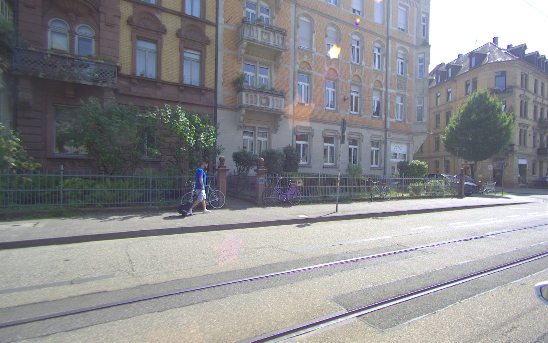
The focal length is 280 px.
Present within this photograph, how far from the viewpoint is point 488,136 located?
80.9 feet

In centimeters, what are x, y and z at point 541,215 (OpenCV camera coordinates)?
(1021, 153, 1080)

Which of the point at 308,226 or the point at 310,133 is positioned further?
the point at 310,133

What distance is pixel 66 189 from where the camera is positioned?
9.01 meters

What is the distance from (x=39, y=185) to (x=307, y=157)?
1494 cm

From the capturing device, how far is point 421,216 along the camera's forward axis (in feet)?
33.7

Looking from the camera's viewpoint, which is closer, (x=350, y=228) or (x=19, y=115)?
(x=350, y=228)

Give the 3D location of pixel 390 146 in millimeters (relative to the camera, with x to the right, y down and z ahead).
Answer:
(9962, -2242, 24551)

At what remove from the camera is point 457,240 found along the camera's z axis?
21.5ft

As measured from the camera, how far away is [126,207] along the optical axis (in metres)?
9.07

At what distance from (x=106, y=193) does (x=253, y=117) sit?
10364mm

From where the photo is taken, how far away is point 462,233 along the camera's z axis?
733cm

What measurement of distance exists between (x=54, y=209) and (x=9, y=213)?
3.27 feet

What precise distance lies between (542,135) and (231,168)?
48.2 meters

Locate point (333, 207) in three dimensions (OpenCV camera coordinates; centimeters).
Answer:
(226, 130, 1113)

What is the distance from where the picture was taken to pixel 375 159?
79.7ft

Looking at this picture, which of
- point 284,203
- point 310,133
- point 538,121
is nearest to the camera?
point 284,203

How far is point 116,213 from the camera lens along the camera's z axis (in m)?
8.81

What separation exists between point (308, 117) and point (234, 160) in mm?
7765

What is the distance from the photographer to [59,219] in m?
7.66

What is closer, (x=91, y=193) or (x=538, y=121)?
(x=91, y=193)

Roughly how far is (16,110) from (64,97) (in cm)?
184

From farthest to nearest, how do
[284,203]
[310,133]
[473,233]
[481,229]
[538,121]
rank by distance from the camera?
[538,121]
[310,133]
[284,203]
[481,229]
[473,233]
